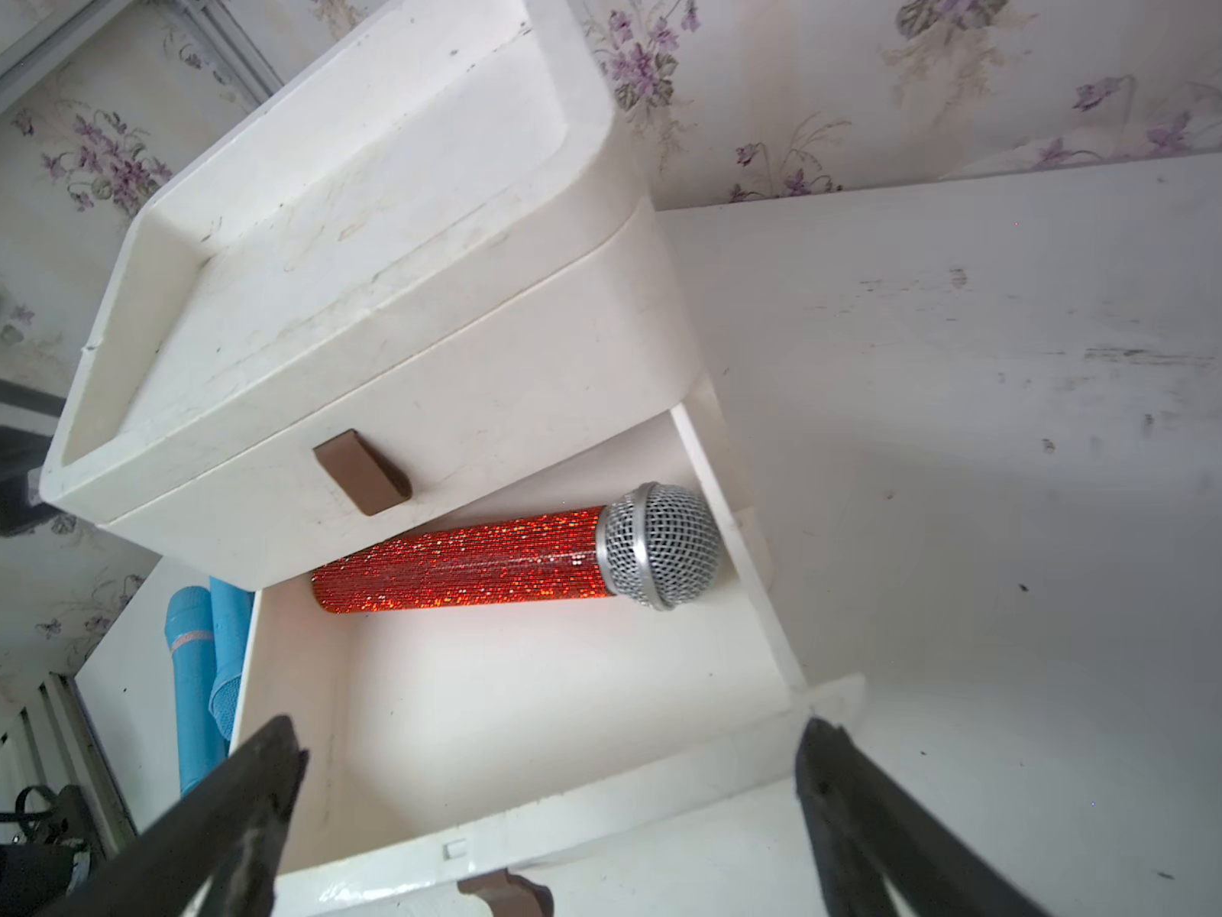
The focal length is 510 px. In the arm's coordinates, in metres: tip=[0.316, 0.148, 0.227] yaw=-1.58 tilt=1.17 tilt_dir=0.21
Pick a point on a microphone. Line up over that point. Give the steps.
Microphone: at (638, 549)
Going straight down, the gripper lands at: (659, 798)
Error right in the picture ≈ -0.002 m
Error up in the picture ≈ 0.082 m
Picture right, in the arm's axes = (cos(yaw), sin(yaw)) = (cos(-1.58), sin(-1.58)) = (-0.009, -1.000)
Picture up, in the arm's axes = (-sin(yaw), cos(yaw)) = (1.000, -0.009)
Move = error right × picture right + error up × picture up = -0.002 × (-0.009, -1.000) + 0.082 × (1.000, -0.009) = (0.082, 0.001) m
Target = tip + move = (0.316, 0.148) + (0.082, 0.001) = (0.398, 0.149) m
Length of the move = √(0.082² + 0.001²) = 0.082 m
Lined up before the move (within 0.02 m)? 0.082 ≥ 0.02, so no
